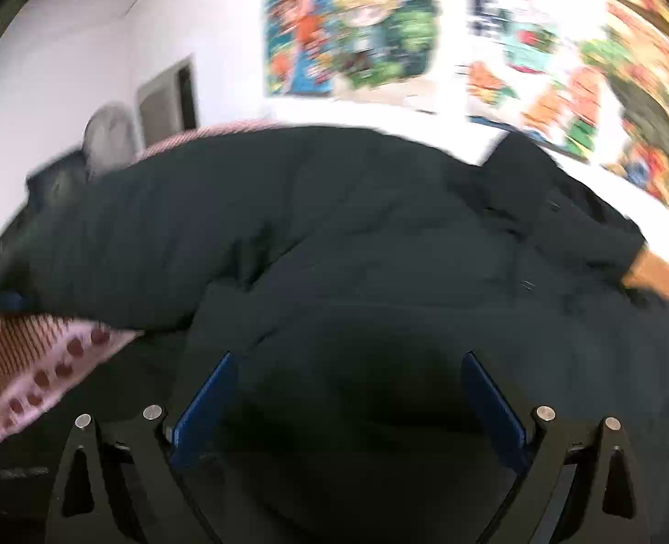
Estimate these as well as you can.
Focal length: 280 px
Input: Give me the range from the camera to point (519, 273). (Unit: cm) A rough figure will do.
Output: 22
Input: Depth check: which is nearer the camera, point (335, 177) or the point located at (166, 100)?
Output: point (335, 177)
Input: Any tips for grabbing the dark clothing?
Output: Pinch a loose fold gently and lift slowly so the fabric doesn't snag or slip.
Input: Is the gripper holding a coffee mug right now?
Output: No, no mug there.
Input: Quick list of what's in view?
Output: Black garment, gripper fingers, colorful wall pictures, pink patterned cloth, white wall
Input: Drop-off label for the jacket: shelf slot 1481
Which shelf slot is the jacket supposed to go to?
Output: The jacket goes to shelf slot 1481.
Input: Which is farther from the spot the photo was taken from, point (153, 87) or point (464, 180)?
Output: point (153, 87)
